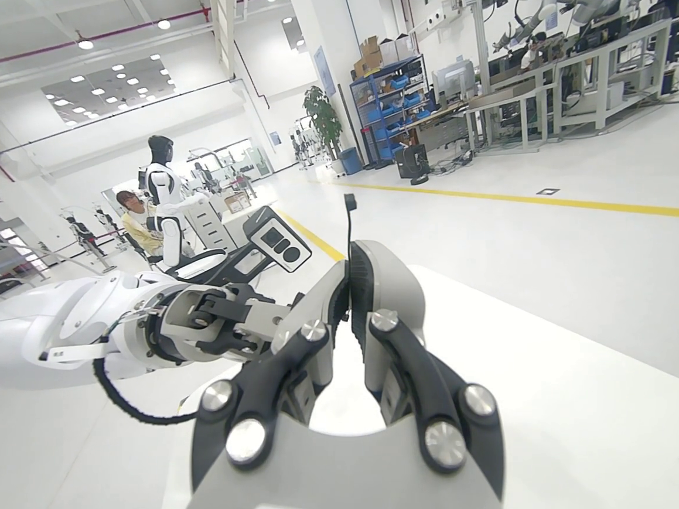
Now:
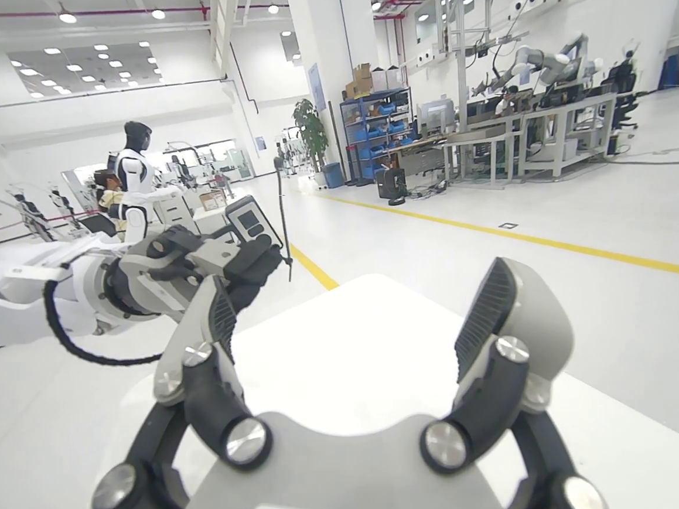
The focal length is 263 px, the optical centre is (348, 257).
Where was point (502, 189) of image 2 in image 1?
[537, 151]
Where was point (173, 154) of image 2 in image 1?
[196, 162]
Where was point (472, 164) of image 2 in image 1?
[499, 128]
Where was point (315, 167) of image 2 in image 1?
[331, 155]
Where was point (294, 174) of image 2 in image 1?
[311, 165]
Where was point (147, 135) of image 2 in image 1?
[169, 147]
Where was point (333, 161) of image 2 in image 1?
[348, 146]
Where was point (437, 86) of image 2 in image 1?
[452, 48]
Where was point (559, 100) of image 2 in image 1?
[598, 40]
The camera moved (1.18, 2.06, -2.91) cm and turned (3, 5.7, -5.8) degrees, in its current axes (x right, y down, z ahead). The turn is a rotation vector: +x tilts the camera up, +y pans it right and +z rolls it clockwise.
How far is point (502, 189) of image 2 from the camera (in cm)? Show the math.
Match in image 1: (537, 151)
Lens distortion: small
Corrected for the turn = (537, 151) rotated by (-3, -5.7, 5.8) degrees = (505, 189)
Shift in x = 505 - 502 = 3 px, too small to triangulate
Estimated depth ≈ 324.0 cm
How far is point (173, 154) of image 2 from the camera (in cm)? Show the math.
Match in image 1: (196, 162)
Lens distortion: small
Corrected for the turn = (196, 162) rotated by (-3, -5.7, 5.8) degrees = (173, 155)
Shift in y = 155 - 154 = 1 px, too small to triangulate
Estimated depth ≈ 535.9 cm
